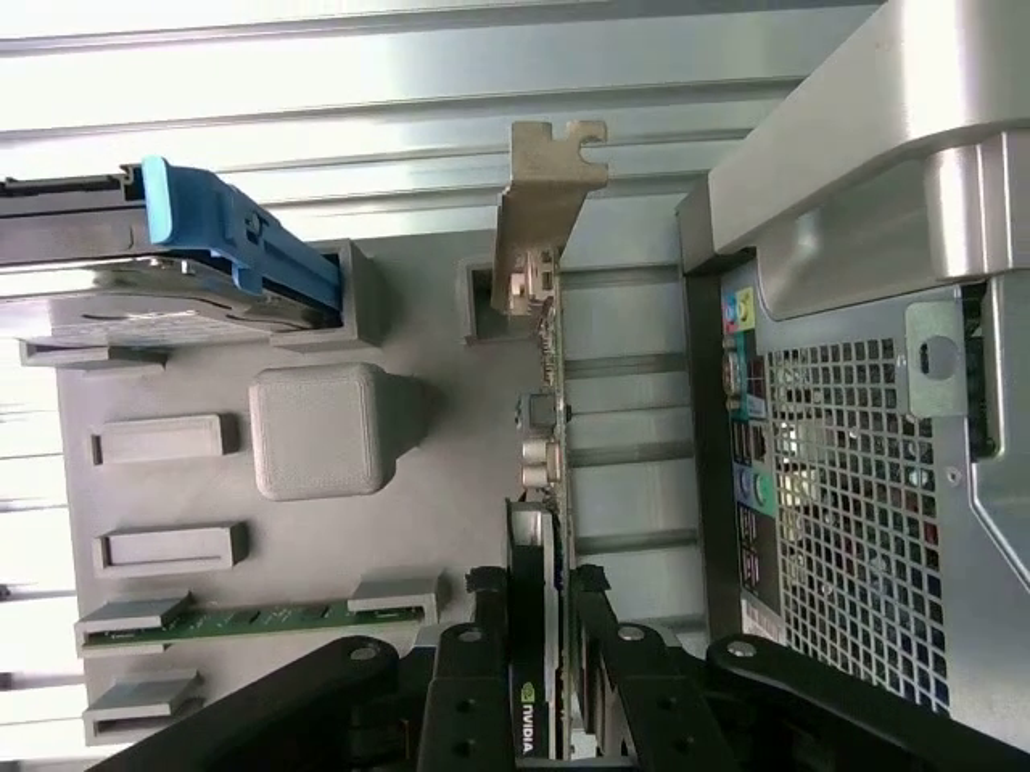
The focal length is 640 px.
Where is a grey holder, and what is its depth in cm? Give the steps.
Position in the image: (333, 427)
Endpoints: (333, 366), (343, 496)
Size in the image = sqrt((343 - 333)^2 + (496 - 366)^2) = 130 px
Actual size: about 2.8 cm
Distance = focal length * actual size / size in the image = 640 * 2.8 / 130 = 13.8 cm
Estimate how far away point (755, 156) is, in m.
0.190
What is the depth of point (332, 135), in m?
0.280
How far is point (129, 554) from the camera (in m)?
0.266
